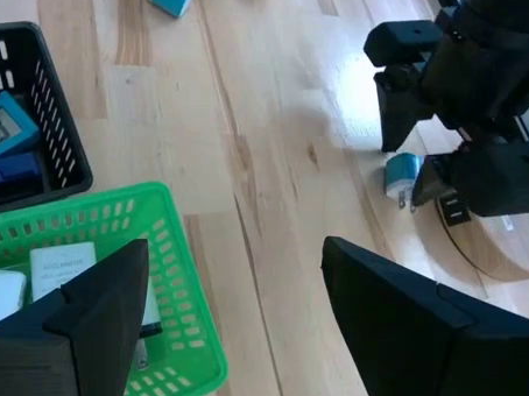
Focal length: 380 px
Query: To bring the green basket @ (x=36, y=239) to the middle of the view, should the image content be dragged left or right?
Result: right
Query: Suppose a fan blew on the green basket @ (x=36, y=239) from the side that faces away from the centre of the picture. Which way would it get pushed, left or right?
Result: right
